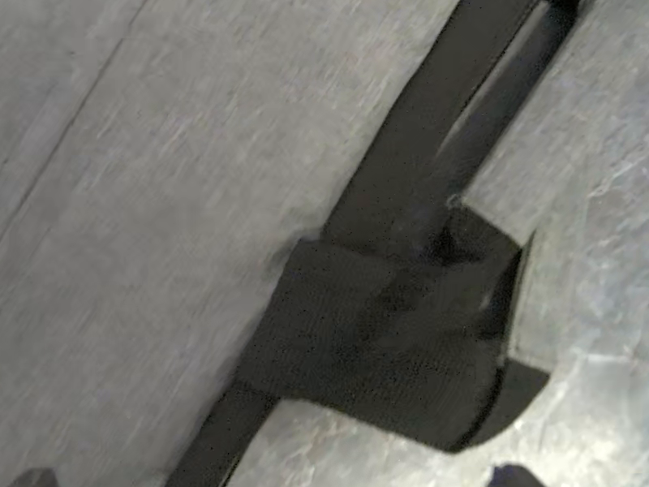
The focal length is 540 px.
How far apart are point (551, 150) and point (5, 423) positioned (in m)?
0.154

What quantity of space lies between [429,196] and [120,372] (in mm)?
89

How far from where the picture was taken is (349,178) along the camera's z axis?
0.434ft

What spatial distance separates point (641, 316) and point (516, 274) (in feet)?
0.136

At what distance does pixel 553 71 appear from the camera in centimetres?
15.0

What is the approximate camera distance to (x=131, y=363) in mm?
131

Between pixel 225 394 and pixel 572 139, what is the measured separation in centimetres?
11.0

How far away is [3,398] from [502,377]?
0.417 feet

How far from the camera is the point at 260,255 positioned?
0.132 m

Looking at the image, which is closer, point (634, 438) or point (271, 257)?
point (271, 257)

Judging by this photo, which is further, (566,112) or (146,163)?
(566,112)

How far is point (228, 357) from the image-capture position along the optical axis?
0.439 ft

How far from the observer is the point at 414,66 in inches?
5.13

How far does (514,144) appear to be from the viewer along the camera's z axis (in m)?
0.149

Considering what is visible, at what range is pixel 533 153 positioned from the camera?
0.492ft

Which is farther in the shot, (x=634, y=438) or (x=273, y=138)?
(x=634, y=438)

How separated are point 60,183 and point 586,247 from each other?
0.476ft

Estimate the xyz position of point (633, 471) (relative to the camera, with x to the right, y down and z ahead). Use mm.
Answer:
(83, 57, 167)

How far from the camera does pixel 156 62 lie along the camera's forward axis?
0.126 m

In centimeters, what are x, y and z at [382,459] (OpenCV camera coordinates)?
(1.5, 5.8, 16.8)

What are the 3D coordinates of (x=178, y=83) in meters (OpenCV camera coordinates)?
(-0.036, -0.037, 0.127)
